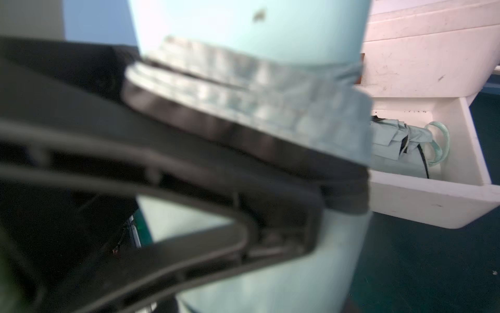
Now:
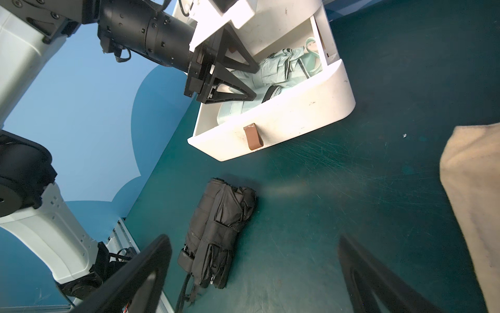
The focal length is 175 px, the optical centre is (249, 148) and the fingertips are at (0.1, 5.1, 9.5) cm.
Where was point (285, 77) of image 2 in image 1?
[398, 157]
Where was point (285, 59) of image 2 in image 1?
[404, 136]
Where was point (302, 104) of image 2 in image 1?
[426, 201]
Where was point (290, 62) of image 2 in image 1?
[409, 142]
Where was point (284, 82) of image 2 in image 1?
[395, 161]
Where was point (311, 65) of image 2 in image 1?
[429, 155]
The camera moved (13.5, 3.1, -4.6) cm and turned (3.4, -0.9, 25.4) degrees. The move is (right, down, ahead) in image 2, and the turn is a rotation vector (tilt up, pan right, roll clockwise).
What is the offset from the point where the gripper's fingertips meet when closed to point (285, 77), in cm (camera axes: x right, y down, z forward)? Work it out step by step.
Match in image 1: (398, 157)
Lens distortion: small
Corrected for the turn = (398, 157) rotated by (-3.4, 0.9, -25.4) degrees = (393, 101)
Disparity in x = 393 − 285 = 108 px
Pixels from centre = 393 − 249 = 144 px
Depth = (focal length × move right − pixels from centre × move ahead) ÷ disparity = (175 × 13.5 − 144 × (-4.6)) ÷ 108 = (2362.5 − (-662.4)) ÷ 108 = 3024.9 ÷ 108 = 28.0 cm
Right of the camera ≈ 5.7 cm
Down from the camera ≈ -10.5 cm
From the fingertips = (right, down, depth) − fingertips = (5.7, -10.5, 28.0) − (0.1, 5.1, 9.5) = (5.6, -15.6, 18.5) cm
Is that point where the fingertips would close? no
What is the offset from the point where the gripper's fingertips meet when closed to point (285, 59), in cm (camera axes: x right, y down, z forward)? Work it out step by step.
Match in image 1: (404, 136)
Lens distortion: small
Corrected for the turn = (404, 136) rotated by (-3.4, 0.9, -25.4) degrees = (389, 80)
Disparity in x = 389 − 285 = 104 px
Pixels from centre = 389 − 249 = 140 px
Depth = (focal length × move right − pixels from centre × move ahead) ÷ disparity = (175 × 13.5 − 140 × (-4.6)) ÷ 104 = (2362.5 − (-644)) ÷ 104 = 3006.5 ÷ 104 = 28.9 cm
Right of the camera ≈ 5.8 cm
Down from the camera ≈ -13.6 cm
From the fingertips = (right, down, depth) − fingertips = (5.8, -13.6, 28.9) − (0.1, 5.1, 9.5) = (5.7, -18.7, 19.4) cm
Is that point where the fingertips would close? no
